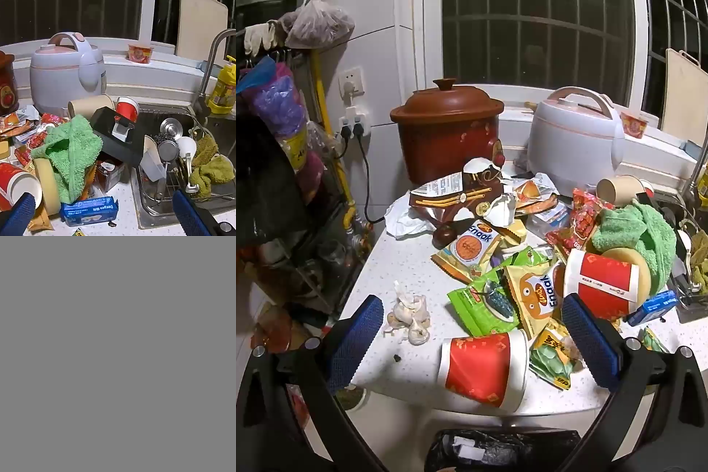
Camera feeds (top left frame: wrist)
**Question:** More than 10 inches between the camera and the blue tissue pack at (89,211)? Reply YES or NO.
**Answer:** NO

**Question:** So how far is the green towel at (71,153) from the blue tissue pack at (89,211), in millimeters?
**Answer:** ~85 millimeters

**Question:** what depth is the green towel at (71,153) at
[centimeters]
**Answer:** The camera is 22 centimeters from the green towel at (71,153).

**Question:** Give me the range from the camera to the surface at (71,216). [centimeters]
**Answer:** Around 20 centimeters.

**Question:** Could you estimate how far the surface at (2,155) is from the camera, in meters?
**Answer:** Approximately 0.31 meters.

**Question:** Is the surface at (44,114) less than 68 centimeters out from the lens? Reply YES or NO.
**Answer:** YES

